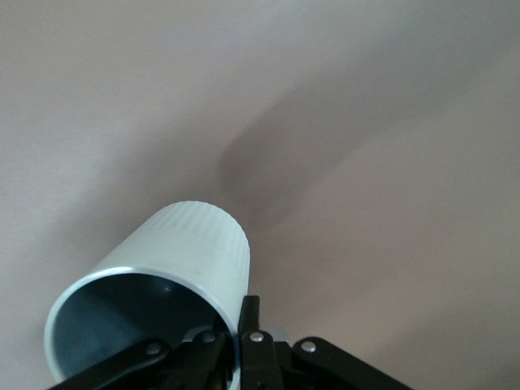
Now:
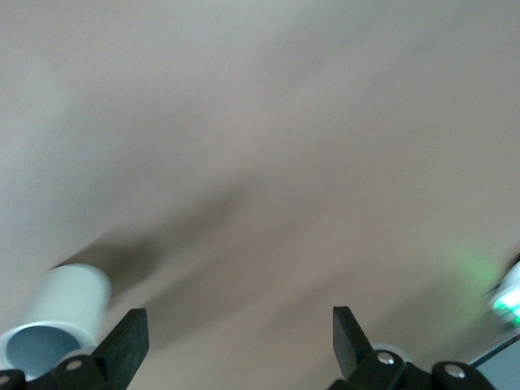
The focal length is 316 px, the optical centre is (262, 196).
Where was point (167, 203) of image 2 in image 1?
[243, 144]
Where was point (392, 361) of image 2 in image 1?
on the gripper
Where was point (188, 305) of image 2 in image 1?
[264, 291]
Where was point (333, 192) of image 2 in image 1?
[470, 131]
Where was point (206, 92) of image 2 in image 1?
out of view
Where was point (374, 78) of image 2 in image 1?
out of view
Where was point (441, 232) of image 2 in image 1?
out of view
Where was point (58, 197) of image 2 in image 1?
[109, 131]
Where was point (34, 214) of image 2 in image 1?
[82, 155]
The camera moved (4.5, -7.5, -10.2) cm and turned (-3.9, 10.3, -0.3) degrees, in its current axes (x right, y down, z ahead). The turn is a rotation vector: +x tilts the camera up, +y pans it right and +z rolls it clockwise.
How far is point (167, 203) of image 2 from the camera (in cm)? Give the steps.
In image 1: (243, 144)
Lens distortion: small
Without the rotation = (243, 144) rotated by (3.9, -10.3, 0.3) degrees = (184, 120)
Parallax in y = 120 - 203 = -83 px
Pixels from centre = 120 - 196 = -76 px
Depth = (focal length × move down - pixels from centre × move ahead) / parallax = (316 × (-7.5) - (-76) × (-10.2)) / (-83) = (-2370 - 775.2) / (-83) = -3145.2 / (-83) = 37.9 cm
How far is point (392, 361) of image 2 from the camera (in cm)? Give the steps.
In image 1: it moves with the camera, so can't triangulate
Depth by eye ≈ 10.0 cm
